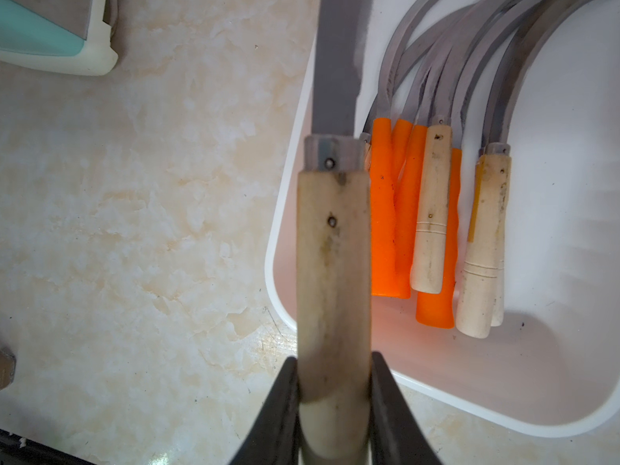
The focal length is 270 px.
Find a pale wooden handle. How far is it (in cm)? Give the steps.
Position in the image: (427, 270)
Opposite edges: (425, 292), (440, 125)
Apparent span = √((440 − 425)² + (292 − 125)²) = 168 px
Real span ≈ 12.9 cm
Distance from the camera = focal length × real span ÷ apparent span = 270 × 12.9 ÷ 168 = 20.7 cm
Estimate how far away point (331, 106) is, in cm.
7.4
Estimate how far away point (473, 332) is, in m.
0.202
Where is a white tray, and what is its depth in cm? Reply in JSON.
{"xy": [616, 141], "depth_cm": 20.4}
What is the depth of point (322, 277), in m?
0.071
